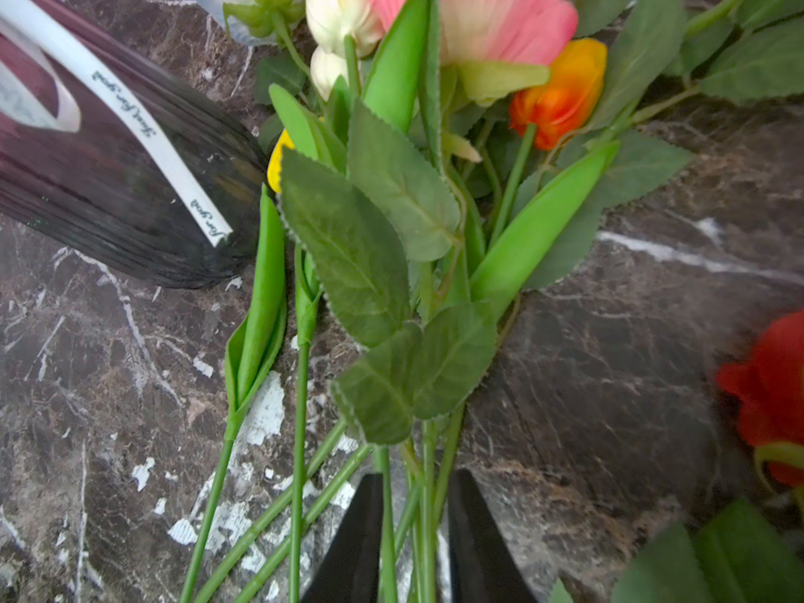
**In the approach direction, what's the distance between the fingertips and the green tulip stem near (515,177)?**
91 millimeters

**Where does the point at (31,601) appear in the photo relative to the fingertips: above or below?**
below

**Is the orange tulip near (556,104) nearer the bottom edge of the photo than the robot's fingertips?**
no

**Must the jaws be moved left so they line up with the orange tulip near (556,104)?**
no

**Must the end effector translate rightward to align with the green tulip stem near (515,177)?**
yes

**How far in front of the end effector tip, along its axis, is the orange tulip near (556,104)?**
97 millimeters

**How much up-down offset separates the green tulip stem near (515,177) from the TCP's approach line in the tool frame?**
65 millimeters up

